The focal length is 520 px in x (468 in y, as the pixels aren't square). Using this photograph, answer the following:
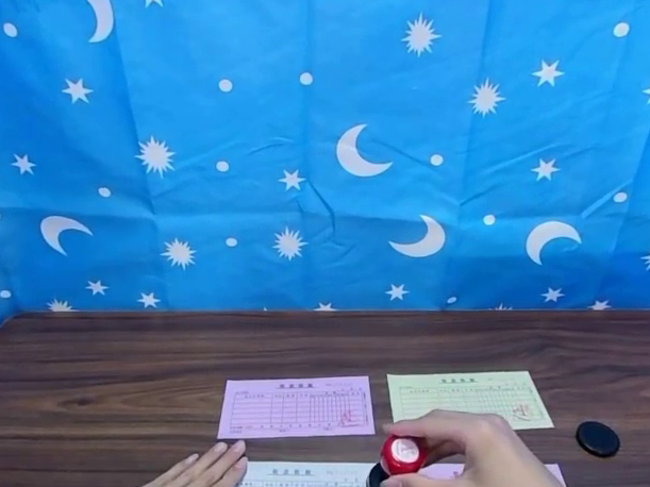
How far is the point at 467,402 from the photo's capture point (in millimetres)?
609

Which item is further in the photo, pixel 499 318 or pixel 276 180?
pixel 499 318

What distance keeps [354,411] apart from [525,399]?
19.7 cm

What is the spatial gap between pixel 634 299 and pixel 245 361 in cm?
53.3

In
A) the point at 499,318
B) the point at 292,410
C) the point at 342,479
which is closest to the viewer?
the point at 342,479

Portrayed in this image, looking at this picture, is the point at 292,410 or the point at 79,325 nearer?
the point at 292,410

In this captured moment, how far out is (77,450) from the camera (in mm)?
566

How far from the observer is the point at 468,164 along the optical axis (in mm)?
616

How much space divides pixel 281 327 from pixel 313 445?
0.694ft

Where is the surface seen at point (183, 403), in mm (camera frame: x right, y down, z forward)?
(-165, 207, 612)

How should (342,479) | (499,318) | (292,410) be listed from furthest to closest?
(499,318) → (292,410) → (342,479)

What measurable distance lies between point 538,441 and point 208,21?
1.962 ft

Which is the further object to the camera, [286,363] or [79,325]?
[79,325]

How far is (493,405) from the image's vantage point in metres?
0.603

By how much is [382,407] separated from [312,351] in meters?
0.124

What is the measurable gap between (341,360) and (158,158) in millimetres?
354

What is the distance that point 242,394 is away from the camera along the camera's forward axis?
2.043 ft

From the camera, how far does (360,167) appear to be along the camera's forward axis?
0.629 meters

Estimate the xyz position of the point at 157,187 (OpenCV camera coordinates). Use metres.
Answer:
(-0.205, -0.076, 0.635)

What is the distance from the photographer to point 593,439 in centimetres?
55.7

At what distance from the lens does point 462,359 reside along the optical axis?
0.660 m

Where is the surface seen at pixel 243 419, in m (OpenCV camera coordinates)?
(-0.092, 0.220, 0.595)

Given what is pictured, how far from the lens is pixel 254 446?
55.5 cm
